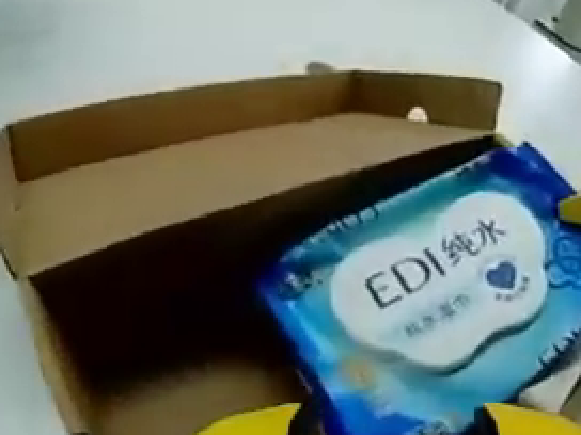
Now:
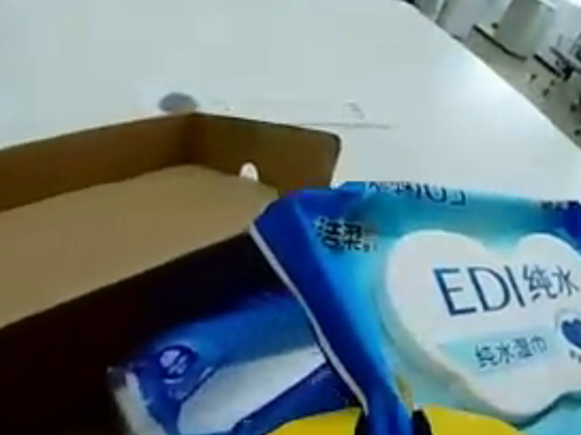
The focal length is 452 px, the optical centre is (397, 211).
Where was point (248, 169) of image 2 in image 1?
[417, 112]
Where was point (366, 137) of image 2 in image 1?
hidden
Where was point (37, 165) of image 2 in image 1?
[226, 104]
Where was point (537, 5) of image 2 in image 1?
out of view
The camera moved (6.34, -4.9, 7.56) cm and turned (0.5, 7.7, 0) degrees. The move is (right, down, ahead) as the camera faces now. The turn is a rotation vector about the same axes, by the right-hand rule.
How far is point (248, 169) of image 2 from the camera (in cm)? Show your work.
In image 1: (417, 112)
Lens distortion: too large to triangulate
Depth: about 28.3 cm
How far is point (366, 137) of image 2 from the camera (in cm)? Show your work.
In image 1: hidden, so can't triangulate
Depth: about 49.0 cm
